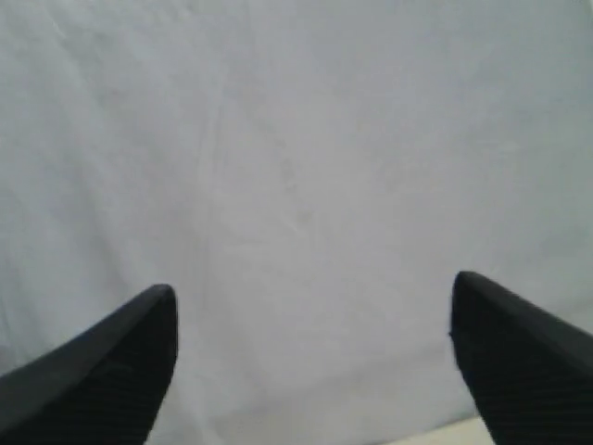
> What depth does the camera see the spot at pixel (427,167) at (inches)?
26.7
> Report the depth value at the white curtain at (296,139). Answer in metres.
0.690
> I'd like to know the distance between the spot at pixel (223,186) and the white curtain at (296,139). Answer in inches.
5.3
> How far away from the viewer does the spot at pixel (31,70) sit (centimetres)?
71.6
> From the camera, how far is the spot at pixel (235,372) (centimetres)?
74.7
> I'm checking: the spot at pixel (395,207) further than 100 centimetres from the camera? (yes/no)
no
